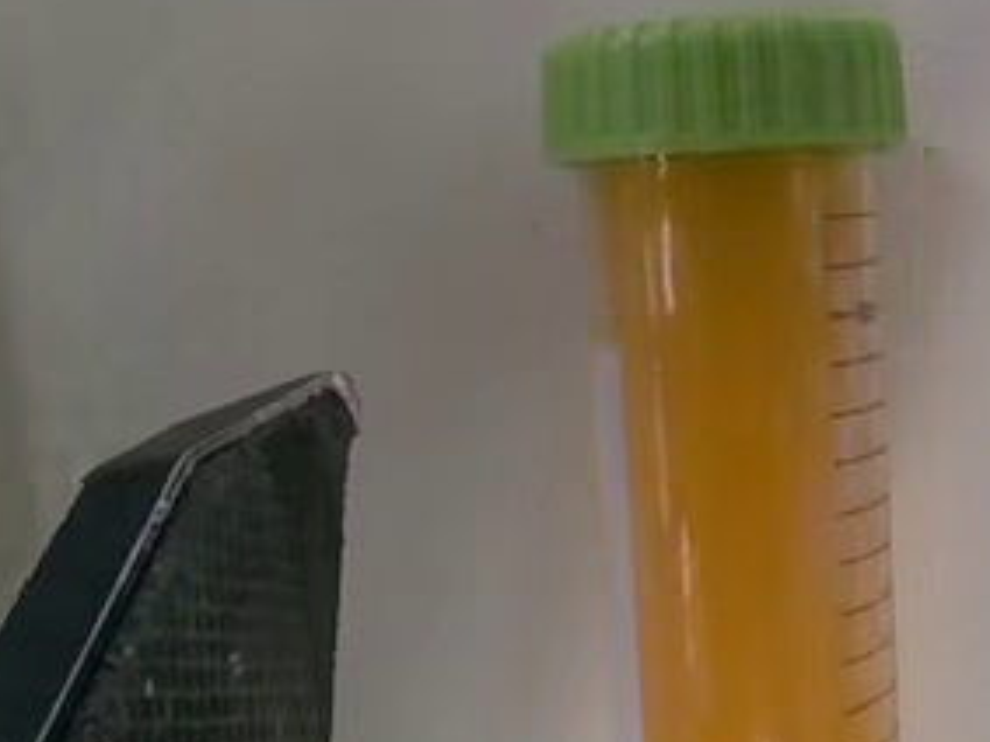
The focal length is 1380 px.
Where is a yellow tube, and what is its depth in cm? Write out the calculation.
Pixel: (743, 278)
Endpoints: (632, 560), (890, 541)
Apparent size = sqrt((890 - 632)^2 + (560 - 541)^2) = 259 px
True size ≈ 2.6 cm
Depth = focal length * true size / apparent size = 1380 * 2.6 / 259 = 13.9 cm
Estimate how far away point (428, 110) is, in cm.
14.3
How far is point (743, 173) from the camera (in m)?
0.126
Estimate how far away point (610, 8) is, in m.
0.141
